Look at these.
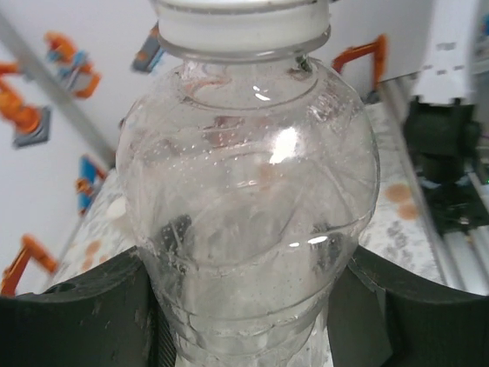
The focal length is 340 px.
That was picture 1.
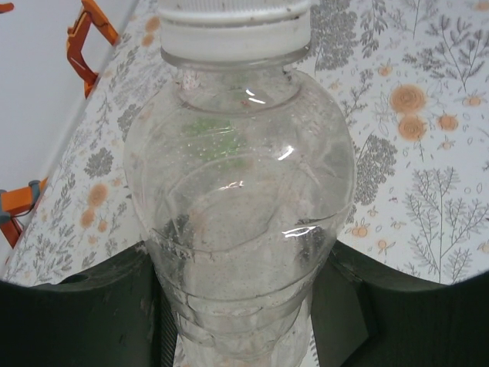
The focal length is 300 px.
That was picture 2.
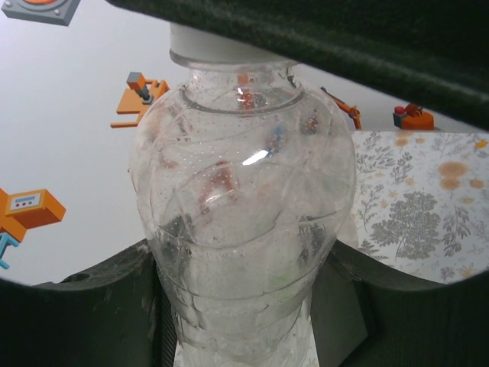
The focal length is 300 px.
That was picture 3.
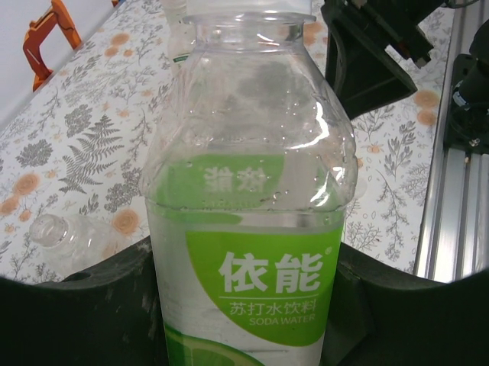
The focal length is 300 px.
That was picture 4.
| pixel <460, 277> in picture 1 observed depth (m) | 0.416 |
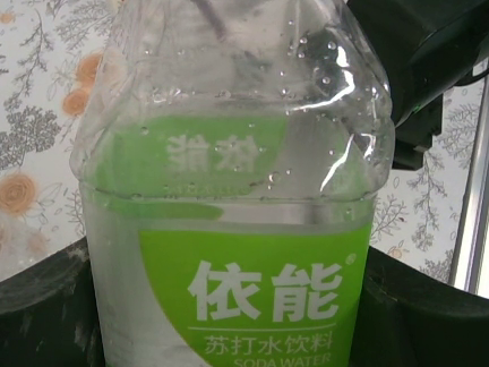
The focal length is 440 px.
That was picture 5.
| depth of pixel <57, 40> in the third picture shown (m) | 0.522 |
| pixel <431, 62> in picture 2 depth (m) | 0.385 |
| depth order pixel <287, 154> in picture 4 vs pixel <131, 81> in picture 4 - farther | pixel <131, 81> in picture 4 |
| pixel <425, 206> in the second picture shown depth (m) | 0.335 |
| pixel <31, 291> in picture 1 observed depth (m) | 0.703 |
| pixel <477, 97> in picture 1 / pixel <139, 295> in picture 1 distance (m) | 0.723 |
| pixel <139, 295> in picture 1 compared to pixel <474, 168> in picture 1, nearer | pixel <139, 295> in picture 1 |
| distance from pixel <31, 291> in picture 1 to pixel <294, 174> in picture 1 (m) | 0.810 |
